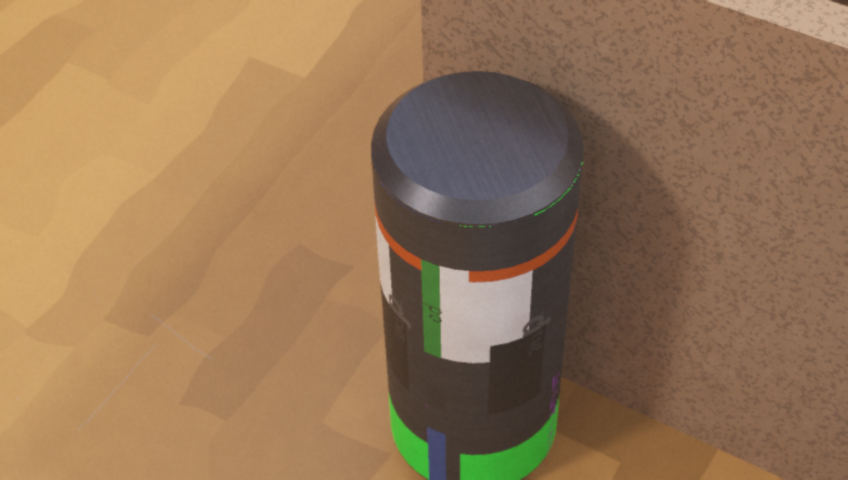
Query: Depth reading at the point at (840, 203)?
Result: The range from the camera to the point at (840, 203) is 32.7 cm.
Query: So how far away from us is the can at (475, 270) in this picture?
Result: The distance from the camera to the can at (475, 270) is 33.0 cm.
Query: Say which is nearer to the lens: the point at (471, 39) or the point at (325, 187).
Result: Comparing how far the point at (471, 39) and the point at (325, 187) are from the camera, the nearer is the point at (471, 39).
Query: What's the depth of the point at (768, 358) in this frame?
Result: Relative to the camera, the point at (768, 358) sits at a depth of 38.2 cm.
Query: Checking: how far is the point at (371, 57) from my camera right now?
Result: The estimated depth of the point at (371, 57) from the camera is 54.9 cm.
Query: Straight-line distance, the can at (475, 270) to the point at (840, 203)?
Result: A string stretched from the can at (475, 270) to the point at (840, 203) would measure 9.1 cm.
